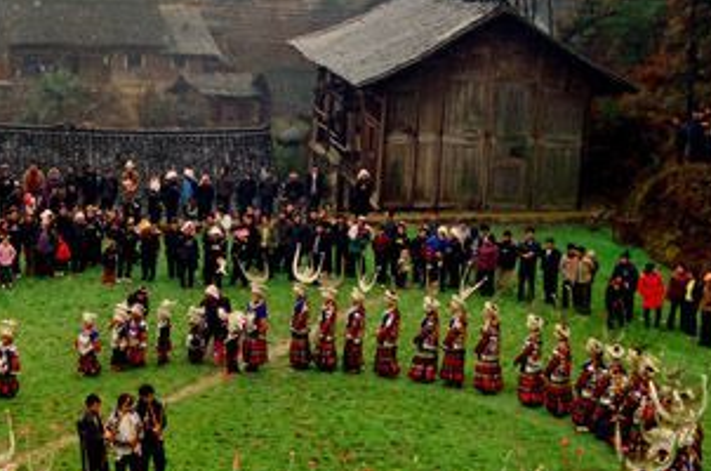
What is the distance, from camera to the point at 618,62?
132 feet

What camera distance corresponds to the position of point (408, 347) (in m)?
22.0

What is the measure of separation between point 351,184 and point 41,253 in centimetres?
1112

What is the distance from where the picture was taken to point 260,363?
20554mm

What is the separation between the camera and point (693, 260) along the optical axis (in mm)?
28112

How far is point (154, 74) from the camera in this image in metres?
55.8

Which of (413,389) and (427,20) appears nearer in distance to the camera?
(413,389)

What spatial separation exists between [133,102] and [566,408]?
36.8 meters

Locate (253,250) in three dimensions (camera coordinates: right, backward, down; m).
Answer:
(-2.16, -25.28, 0.32)

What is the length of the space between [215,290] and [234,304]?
11.8 feet

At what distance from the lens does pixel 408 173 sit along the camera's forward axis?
32566 millimetres

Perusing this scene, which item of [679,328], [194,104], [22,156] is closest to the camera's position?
[679,328]

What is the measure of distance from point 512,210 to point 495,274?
27.0 feet

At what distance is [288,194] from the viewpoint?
3235 centimetres

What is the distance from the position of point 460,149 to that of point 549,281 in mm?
8442

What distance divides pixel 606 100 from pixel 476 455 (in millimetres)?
19923

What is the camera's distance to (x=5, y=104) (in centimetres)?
5121

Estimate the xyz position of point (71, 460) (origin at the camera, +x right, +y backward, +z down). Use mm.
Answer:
(-3892, -16467, 3075)

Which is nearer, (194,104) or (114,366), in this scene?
(114,366)

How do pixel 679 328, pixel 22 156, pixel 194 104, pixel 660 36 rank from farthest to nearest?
pixel 194 104 → pixel 660 36 → pixel 22 156 → pixel 679 328

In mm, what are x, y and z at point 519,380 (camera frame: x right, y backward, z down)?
(2630, -20134, 2332)

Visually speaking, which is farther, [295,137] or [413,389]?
[295,137]

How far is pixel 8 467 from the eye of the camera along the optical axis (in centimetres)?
1269
